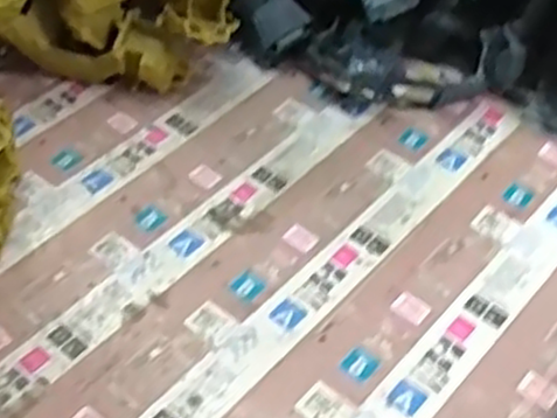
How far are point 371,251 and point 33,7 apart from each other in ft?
1.107

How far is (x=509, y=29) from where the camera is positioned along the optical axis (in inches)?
24.65

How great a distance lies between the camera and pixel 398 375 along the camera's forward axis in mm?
510

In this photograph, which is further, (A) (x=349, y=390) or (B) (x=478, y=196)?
(B) (x=478, y=196)

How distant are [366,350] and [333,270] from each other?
0.068 meters

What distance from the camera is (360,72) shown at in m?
0.648

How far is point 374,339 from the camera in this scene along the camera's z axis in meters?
0.528

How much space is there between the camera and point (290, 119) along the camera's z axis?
0.677m

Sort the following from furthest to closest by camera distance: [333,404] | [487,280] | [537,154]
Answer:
[537,154] → [487,280] → [333,404]

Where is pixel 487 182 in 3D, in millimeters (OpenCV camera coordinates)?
(156, -20, 619)

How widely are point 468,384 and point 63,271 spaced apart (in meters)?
0.281

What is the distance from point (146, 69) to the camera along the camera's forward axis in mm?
682

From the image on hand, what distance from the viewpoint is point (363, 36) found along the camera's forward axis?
2.309 feet

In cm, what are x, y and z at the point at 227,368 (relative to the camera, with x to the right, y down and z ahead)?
(-3.2, 9.8, 51.8)

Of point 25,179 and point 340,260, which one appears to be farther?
point 25,179

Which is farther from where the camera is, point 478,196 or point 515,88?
point 515,88

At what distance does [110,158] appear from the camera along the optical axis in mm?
656

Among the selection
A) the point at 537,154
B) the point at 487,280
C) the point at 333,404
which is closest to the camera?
the point at 333,404

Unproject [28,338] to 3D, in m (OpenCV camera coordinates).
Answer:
(-0.160, 0.083, 0.543)

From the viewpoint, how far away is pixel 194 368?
52.0 centimetres

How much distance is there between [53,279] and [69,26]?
0.214 m

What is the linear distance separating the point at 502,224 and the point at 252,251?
17.8 cm

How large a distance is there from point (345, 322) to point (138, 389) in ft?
0.444
